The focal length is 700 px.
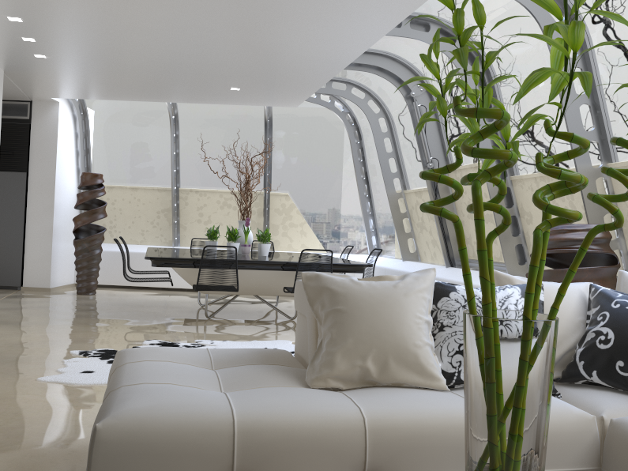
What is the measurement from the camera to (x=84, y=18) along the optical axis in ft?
20.3

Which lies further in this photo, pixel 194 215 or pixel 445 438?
pixel 194 215

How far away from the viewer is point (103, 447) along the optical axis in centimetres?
225

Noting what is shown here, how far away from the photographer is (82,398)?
437cm

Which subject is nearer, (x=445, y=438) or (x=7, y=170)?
(x=445, y=438)

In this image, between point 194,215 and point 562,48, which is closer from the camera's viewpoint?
point 562,48

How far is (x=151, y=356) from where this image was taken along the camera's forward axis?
10.7 feet

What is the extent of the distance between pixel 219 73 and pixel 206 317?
288 centimetres

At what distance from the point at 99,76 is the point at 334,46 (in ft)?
11.2

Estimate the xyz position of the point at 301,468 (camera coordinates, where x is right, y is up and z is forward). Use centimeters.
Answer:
(-4, -79, 239)

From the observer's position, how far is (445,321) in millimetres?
3021

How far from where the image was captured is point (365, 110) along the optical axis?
9917 mm

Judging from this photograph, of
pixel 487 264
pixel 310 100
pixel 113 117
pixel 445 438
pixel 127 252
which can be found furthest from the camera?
pixel 113 117

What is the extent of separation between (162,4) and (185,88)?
354 cm

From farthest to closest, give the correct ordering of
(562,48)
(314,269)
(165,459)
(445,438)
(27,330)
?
(314,269) > (27,330) > (445,438) > (165,459) > (562,48)

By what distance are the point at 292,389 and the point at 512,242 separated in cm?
485

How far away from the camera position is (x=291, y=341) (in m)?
6.99

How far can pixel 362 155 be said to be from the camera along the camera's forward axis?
11576 millimetres

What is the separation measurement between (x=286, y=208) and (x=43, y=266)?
3.94 meters

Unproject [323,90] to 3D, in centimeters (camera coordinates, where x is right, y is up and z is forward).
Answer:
(13, 203, 977)

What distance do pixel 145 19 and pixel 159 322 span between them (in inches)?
134

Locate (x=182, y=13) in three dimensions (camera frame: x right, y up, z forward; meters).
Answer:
(-1.12, 1.89, 5.92)

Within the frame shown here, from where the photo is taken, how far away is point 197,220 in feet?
39.2
